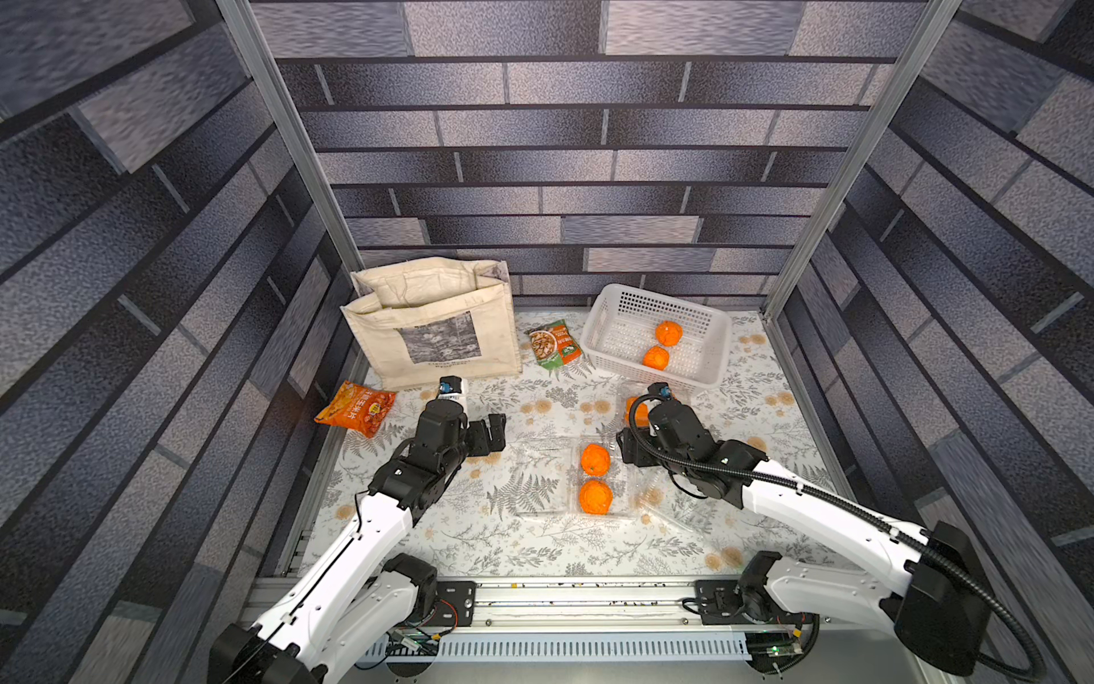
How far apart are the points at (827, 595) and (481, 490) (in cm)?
62.5
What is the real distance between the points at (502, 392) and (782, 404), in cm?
70.2
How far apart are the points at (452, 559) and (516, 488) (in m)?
0.183
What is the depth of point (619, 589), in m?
0.788
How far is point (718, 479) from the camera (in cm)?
56.8
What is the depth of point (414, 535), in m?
0.836
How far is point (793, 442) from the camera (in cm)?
97.0
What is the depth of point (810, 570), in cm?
59.9
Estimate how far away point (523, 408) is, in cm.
102.5
